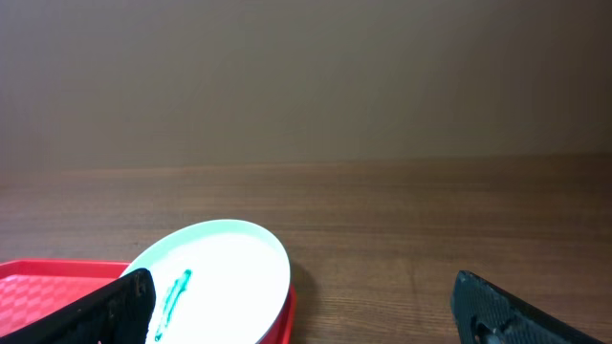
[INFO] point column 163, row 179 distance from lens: 63 centimetres.
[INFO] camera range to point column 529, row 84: 53 centimetres.
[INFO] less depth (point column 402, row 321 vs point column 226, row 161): Point column 402, row 321.
